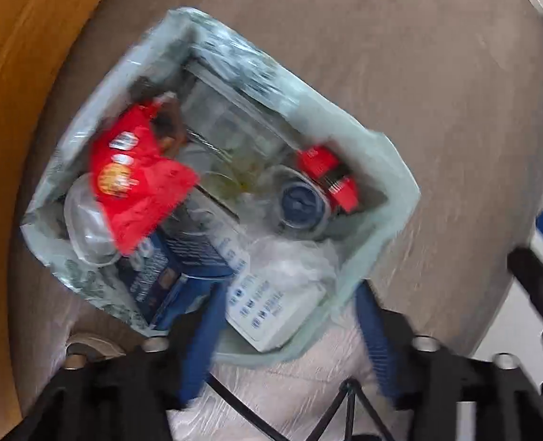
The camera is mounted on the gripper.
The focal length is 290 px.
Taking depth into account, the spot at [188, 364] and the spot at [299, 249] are 6.5 in apart.
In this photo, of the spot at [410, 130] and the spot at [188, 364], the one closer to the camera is the spot at [188, 364].
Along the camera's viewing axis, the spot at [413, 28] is 15.3 in out.
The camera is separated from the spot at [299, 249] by 9.2 in.
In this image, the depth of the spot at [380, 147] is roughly 7.6 in.
